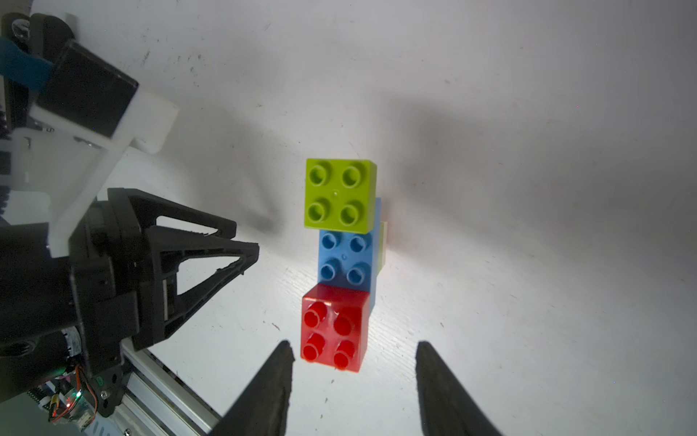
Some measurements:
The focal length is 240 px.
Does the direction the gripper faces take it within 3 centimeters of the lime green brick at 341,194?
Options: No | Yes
No
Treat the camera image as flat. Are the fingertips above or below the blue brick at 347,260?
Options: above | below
below
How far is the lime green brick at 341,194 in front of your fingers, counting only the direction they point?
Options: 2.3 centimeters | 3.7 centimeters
3.7 centimeters
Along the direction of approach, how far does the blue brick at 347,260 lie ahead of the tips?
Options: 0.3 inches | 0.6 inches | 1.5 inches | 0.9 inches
1.5 inches
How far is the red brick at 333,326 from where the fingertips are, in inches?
0.7 inches
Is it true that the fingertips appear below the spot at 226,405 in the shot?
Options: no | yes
no
